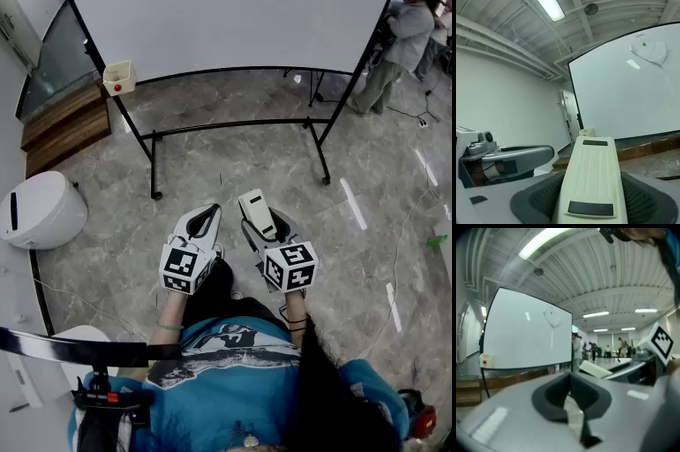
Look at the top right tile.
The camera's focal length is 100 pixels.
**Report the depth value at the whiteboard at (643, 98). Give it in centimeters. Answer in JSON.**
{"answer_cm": 60.8}

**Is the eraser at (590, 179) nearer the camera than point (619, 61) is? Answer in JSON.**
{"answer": true}

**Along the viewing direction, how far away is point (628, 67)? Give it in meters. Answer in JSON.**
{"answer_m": 0.672}

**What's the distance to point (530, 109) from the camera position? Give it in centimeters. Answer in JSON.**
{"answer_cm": 246.2}

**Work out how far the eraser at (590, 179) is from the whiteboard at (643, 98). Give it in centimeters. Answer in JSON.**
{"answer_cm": 79.3}

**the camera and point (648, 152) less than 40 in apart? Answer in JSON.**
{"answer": false}

